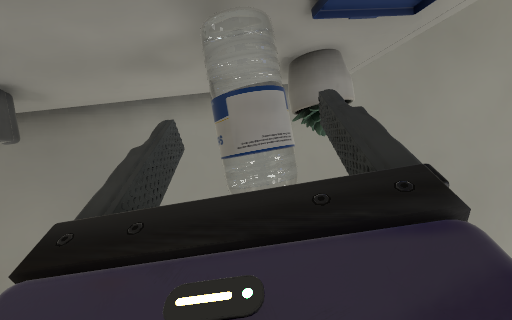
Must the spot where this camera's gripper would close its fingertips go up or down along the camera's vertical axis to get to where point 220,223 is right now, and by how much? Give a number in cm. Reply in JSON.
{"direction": "down", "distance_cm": 4.2}

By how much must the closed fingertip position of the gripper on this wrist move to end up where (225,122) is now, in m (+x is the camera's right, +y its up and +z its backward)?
(-0.018, 0.003, -0.027)

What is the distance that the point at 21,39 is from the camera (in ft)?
0.65

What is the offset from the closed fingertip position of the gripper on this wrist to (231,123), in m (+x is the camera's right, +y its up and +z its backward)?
(-0.013, 0.002, -0.023)

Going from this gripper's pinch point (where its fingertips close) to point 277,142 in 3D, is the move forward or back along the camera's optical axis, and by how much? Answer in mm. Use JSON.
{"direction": "forward", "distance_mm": 23}

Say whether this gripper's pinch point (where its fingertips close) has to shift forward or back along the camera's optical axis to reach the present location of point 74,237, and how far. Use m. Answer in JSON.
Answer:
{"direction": "back", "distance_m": 0.109}

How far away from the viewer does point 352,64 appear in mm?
418

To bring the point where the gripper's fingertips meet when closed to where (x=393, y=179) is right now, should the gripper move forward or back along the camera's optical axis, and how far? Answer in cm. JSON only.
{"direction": "back", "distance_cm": 11.4}

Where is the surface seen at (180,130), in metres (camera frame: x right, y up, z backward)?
(-0.121, 0.047, -0.431)

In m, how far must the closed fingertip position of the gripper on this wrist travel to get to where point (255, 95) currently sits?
0.03

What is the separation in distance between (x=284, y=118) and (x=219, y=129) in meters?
0.05

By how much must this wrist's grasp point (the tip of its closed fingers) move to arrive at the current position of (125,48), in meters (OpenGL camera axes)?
(-0.111, 0.073, -0.056)

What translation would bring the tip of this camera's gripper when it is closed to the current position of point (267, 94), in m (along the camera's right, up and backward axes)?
(0.014, 0.024, -0.022)

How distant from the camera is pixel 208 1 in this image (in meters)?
0.19

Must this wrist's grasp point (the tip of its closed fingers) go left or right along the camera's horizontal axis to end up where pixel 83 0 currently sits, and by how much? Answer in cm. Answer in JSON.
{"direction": "left", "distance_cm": 10.3}

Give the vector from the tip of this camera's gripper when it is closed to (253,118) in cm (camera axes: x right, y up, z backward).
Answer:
(0.4, 0.5, -1.9)

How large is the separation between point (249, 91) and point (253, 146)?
1.63 inches

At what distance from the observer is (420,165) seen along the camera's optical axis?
0.07 m

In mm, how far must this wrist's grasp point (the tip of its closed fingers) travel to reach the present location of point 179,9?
98

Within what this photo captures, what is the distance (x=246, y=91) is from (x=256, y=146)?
4.2 cm
